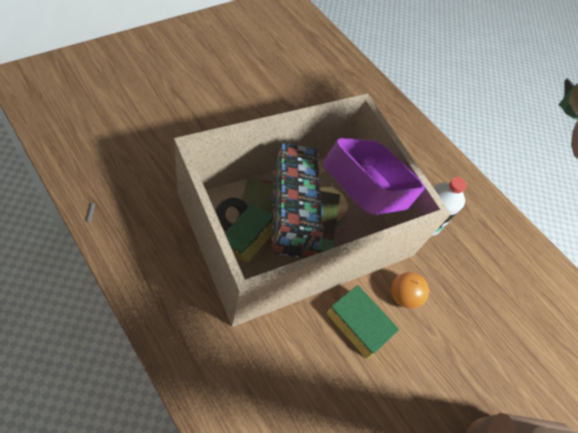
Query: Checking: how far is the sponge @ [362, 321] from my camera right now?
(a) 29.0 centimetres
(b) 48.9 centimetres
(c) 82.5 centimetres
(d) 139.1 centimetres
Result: c
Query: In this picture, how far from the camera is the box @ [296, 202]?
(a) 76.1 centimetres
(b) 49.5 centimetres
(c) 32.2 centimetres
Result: a
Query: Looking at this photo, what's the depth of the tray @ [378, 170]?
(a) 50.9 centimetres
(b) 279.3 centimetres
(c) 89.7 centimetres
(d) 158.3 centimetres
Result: c
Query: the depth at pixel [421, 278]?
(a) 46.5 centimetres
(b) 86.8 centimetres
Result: b
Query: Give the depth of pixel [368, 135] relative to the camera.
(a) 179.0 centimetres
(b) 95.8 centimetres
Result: b
